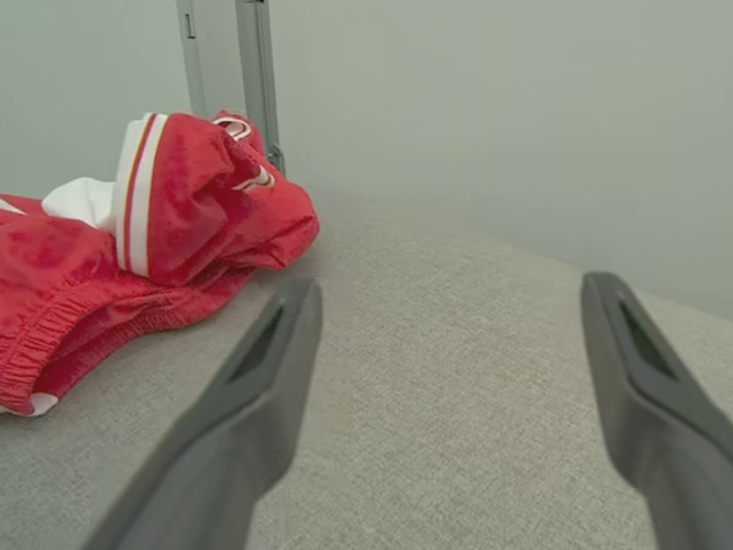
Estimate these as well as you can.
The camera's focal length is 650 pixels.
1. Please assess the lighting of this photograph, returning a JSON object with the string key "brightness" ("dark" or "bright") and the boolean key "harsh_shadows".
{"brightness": "bright", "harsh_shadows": false}
2. Give me the difference in range between the spot at pixel (596, 63) and the spot at pixel (531, 538), the first being farther. Report lengths in centimetres.
43.5
3. From the camera, how far is the spot at pixel (256, 58), in centimetres?
106.4
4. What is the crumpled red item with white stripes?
A piece of clothing
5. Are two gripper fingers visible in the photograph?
Yes, two gripper fingers are visible, one on each side of the lower part of the photograph.
6. Depth to the garment at (33, 285), please. Report lengths in centimetres.
33.8
